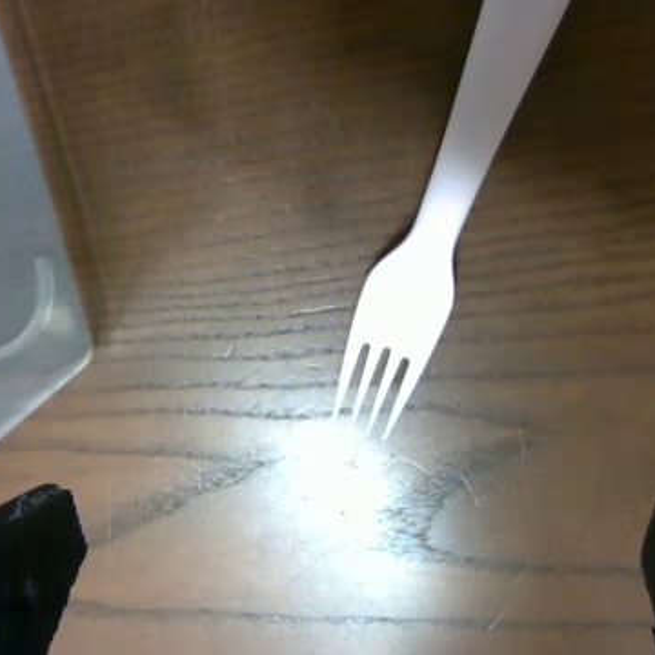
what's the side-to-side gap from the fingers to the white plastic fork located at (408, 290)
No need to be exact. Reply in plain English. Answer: That's 15 millimeters to the right.
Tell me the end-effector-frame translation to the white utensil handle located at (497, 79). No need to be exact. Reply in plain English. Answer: It's 36 millimeters to the right, 66 millimeters up and 88 millimeters forward.
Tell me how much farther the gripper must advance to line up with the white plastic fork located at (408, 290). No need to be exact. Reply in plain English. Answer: Looks like 84 millimeters.
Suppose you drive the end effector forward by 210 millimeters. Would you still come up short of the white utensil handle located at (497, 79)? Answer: no
